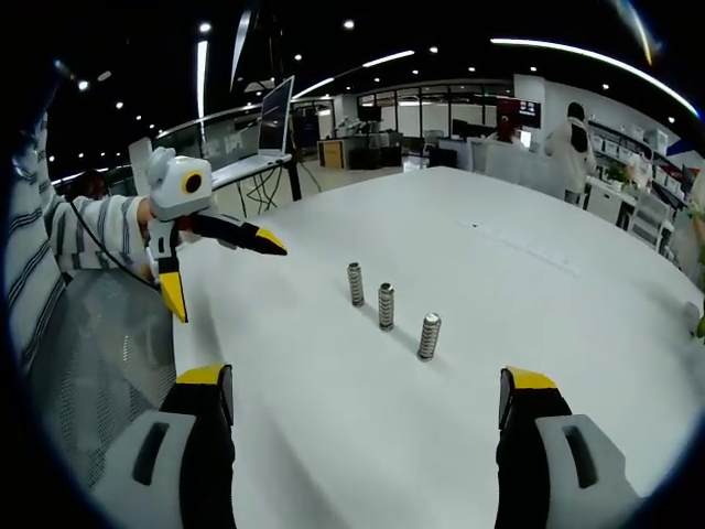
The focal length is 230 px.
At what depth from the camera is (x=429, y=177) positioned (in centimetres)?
85.7

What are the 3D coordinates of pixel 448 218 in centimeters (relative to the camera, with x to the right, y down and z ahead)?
(20.2, -11.7, 50.3)

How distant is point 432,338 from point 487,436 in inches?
4.28

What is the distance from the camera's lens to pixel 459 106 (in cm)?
416.0

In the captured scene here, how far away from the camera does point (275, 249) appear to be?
279mm

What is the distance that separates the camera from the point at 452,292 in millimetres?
299

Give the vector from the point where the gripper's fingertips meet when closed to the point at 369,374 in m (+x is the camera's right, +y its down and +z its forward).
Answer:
(0.004, 0.040, 0.086)

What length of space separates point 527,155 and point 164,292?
138.7cm

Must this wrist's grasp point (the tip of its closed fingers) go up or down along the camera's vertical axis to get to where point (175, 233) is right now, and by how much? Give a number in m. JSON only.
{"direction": "up", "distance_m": 0.102}

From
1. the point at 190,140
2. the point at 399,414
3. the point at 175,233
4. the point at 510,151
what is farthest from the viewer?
the point at 190,140

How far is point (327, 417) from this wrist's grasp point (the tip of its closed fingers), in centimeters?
9.0

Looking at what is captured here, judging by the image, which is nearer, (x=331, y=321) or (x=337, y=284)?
(x=331, y=321)

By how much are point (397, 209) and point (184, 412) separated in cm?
56.6

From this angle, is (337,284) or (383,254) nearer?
(337,284)

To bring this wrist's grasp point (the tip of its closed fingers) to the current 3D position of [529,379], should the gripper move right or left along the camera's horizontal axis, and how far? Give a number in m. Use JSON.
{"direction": "right", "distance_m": 0.071}

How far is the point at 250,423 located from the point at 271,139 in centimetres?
75.2

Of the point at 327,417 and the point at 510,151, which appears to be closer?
the point at 327,417

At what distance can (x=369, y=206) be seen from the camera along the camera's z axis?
1.946 ft

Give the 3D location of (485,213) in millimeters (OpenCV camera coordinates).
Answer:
(319, -145, 530)

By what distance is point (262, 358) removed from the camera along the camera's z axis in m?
0.230

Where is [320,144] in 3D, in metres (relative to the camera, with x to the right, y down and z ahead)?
(-0.932, -2.823, 4.708)

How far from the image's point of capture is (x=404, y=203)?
0.604m

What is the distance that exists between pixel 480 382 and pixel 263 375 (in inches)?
8.63

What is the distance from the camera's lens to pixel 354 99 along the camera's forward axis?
5088mm

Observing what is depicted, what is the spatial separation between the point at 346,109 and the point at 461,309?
256.05 inches

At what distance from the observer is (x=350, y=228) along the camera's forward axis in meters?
0.487

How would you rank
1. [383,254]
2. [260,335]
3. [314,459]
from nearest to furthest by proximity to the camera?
[314,459]
[260,335]
[383,254]
